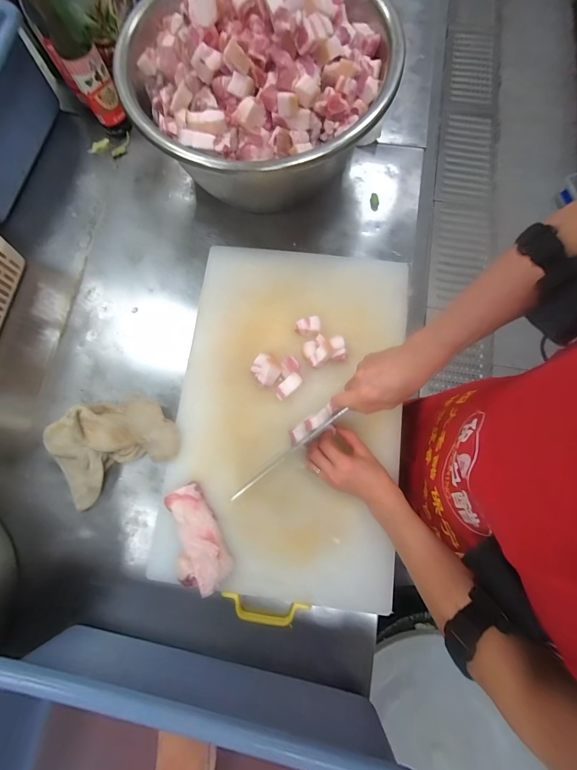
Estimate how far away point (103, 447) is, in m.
0.434
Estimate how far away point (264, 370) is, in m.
0.449
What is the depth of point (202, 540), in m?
0.401
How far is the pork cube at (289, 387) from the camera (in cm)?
46.0
